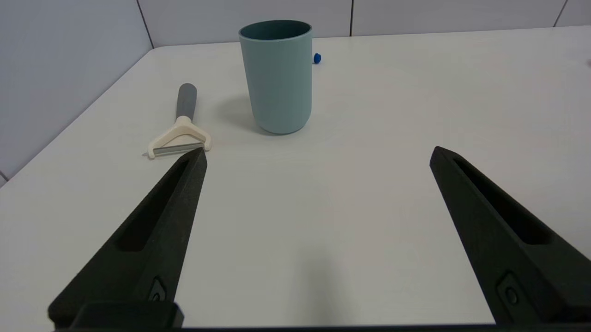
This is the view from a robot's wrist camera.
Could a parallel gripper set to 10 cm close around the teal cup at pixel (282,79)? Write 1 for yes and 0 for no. 1
